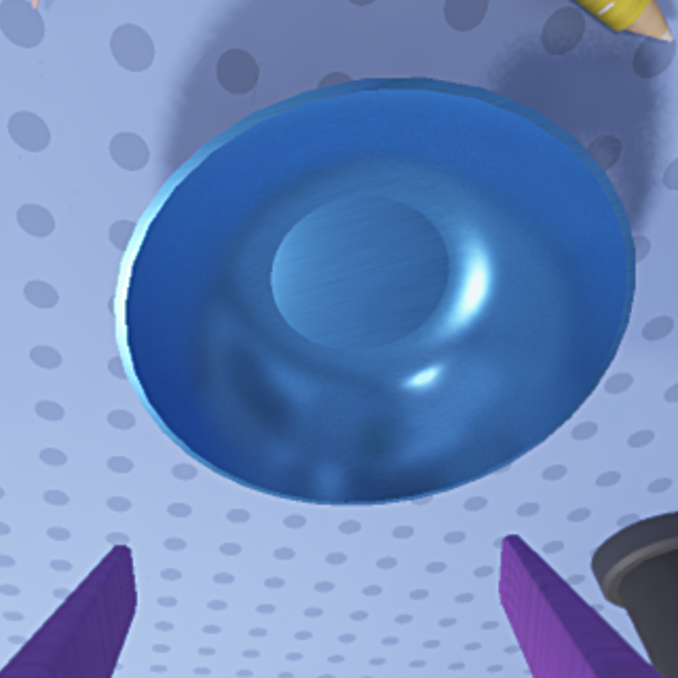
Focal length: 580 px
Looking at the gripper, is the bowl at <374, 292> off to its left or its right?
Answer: To line up with the bowl at <374, 292>, the gripper must shift right.
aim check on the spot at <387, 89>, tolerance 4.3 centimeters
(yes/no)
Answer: No
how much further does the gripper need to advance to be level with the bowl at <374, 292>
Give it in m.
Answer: The approach-axis offset between the TCP and the bowl at <374, 292> is 0.155 meters.
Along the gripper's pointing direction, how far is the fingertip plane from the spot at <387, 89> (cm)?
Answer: The approach-axis offset between the TCP and the spot at <387, 89> is 7.5 centimeters.
